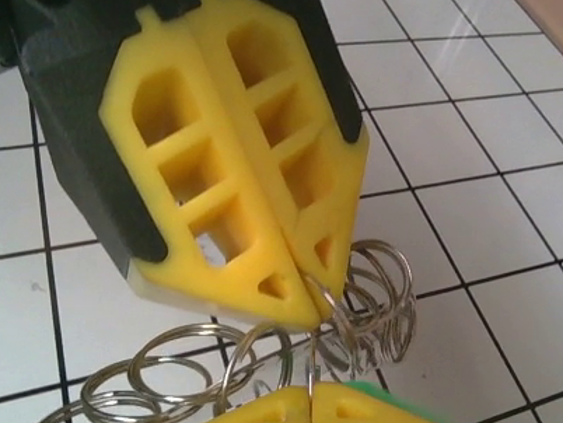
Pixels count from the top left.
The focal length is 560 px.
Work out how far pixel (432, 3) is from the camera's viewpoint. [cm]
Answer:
68.4
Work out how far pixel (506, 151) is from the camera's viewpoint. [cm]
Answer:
54.4
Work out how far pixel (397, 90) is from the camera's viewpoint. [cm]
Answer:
57.0
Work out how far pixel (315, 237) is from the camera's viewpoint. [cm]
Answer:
10.4
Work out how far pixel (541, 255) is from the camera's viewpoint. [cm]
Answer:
47.2
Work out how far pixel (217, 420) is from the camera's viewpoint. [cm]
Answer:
7.8
